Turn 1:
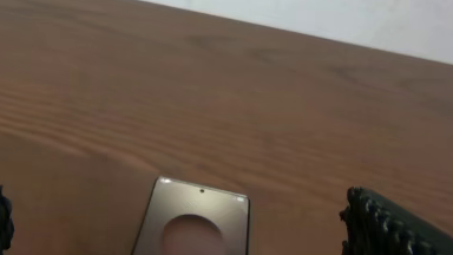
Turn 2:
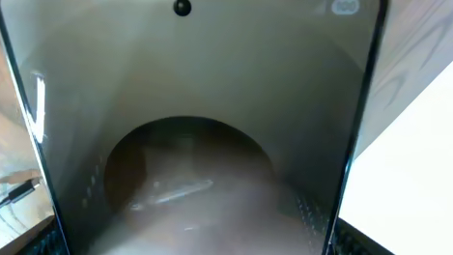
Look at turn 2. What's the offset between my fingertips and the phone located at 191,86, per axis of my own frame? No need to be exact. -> Left 0.00 metres, up 0.05 metres and forward 0.00 metres.
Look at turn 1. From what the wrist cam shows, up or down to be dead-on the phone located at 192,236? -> Down.
